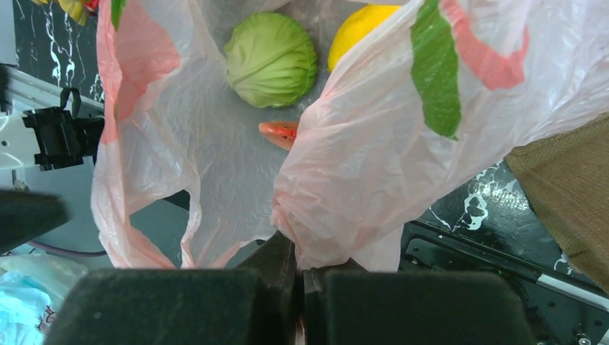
The depth of pixel <370, 128> is 10.6 cm.
The depth of pixel <100, 99> is 52.8 cm.
The depth of the green cabbage @ <271, 59> is 30.1 cm.
The depth of pixel <391, 82> is 10.6 cm.
The depth of pixel <444, 83> is 10.5 cm.
The depth of pixel <408, 265> is 37.1 cm.
